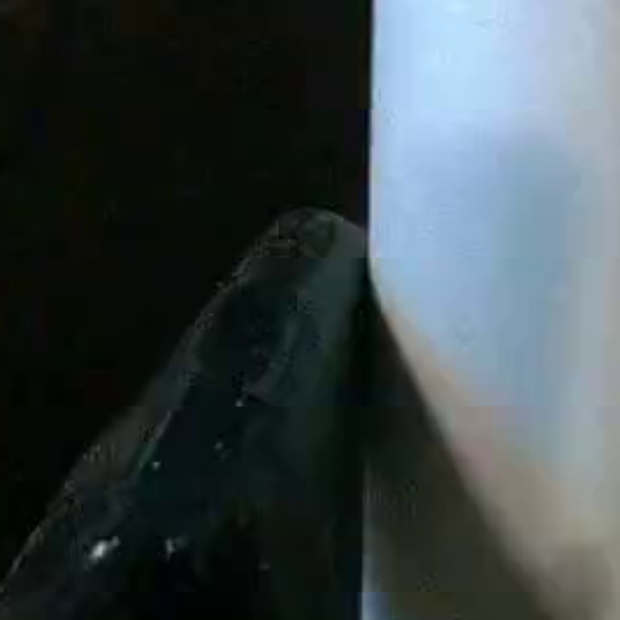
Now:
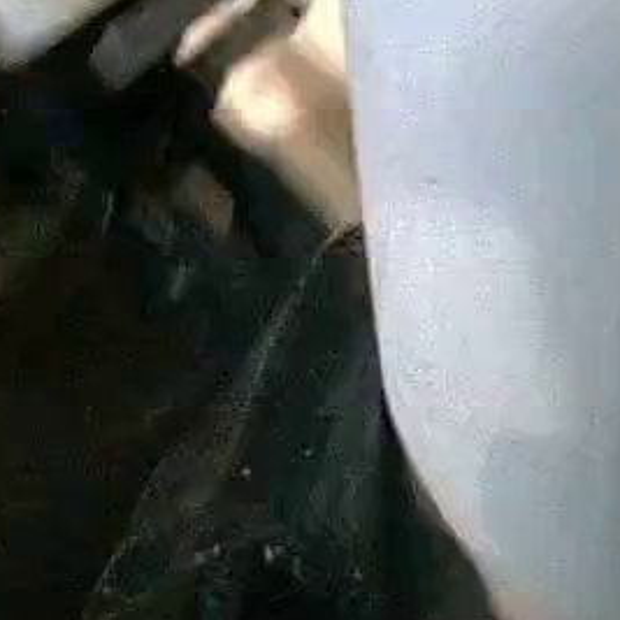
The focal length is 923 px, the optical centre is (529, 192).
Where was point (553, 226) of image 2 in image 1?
moved
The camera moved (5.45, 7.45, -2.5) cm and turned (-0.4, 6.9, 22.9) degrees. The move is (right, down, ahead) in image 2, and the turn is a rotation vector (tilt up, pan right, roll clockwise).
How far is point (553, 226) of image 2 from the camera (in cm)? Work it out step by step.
Same point in image 1: it moved, so can't triangulate
Depth ≈ 5.7 cm
